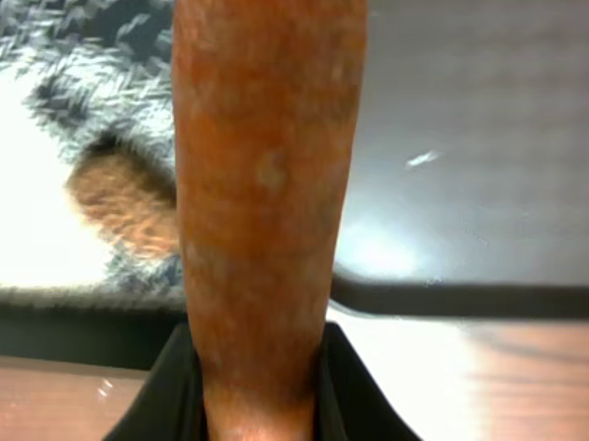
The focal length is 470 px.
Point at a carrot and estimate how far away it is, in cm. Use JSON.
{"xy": [269, 30], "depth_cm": 6.2}
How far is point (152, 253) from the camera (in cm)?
21.2
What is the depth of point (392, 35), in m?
0.19
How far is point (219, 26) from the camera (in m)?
0.06
